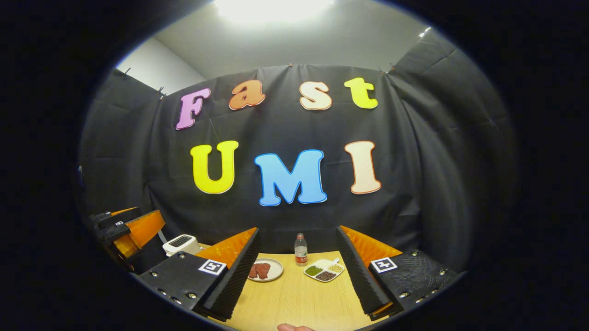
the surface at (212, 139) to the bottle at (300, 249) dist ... 80.4 centimeters
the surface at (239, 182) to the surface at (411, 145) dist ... 100.6 centimeters
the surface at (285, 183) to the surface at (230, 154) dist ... 34.7 centimeters
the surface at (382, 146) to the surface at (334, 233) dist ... 60.5 centimeters
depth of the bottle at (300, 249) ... 59.1 centimeters
